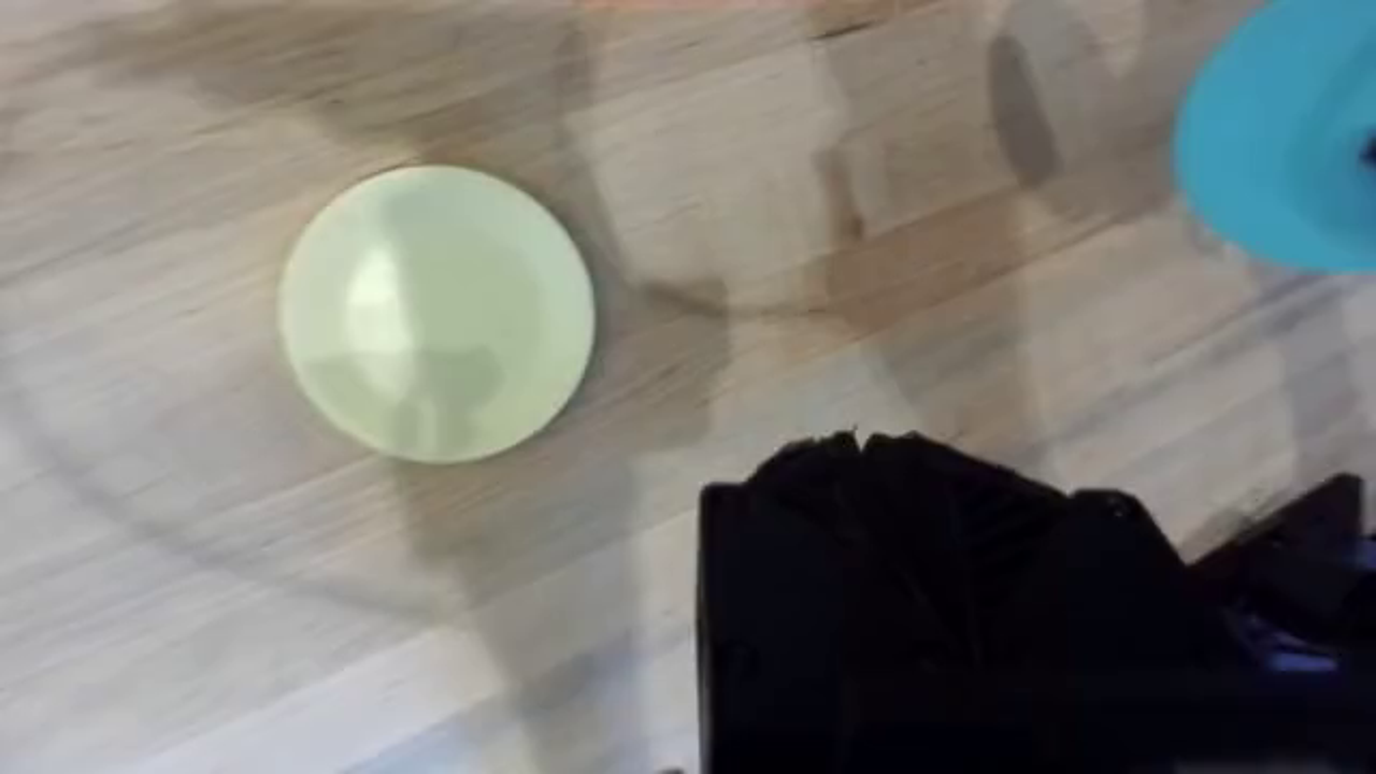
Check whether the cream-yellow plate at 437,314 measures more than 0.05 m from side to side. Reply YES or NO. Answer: YES
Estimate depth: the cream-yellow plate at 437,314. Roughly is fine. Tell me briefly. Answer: The distance between the lens and the cream-yellow plate at 437,314 is 30 cm.
